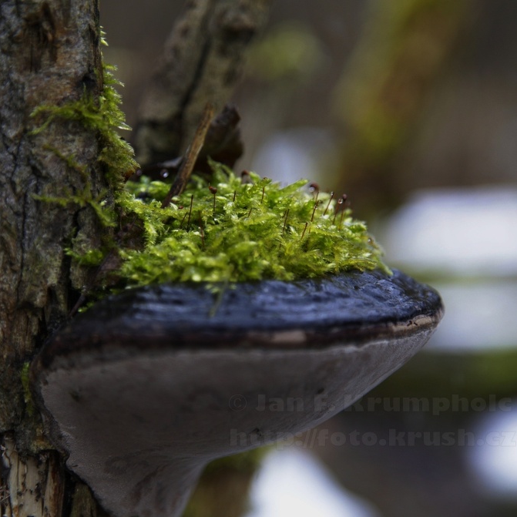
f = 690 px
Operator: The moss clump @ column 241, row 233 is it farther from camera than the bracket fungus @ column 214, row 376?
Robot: Yes.
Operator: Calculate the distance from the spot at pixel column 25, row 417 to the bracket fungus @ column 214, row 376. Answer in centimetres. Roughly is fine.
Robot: Estimated: 6 centimetres.
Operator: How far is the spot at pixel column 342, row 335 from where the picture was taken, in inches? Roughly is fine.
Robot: About 5 inches from the camera.
